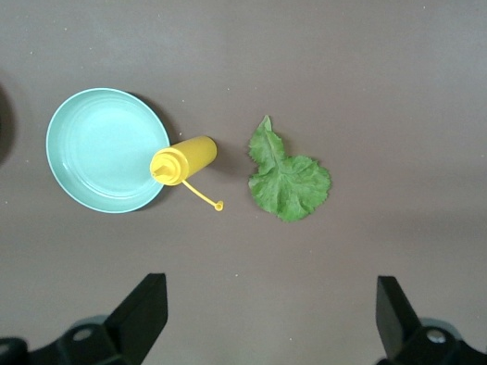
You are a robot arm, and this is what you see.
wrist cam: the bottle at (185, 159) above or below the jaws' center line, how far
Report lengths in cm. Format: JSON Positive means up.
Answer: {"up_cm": 2.0}
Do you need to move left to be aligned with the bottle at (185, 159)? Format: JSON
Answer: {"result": true}
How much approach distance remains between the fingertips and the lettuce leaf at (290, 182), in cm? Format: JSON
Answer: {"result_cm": 40.7}
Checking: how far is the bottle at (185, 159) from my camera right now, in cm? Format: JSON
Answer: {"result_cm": 44.0}
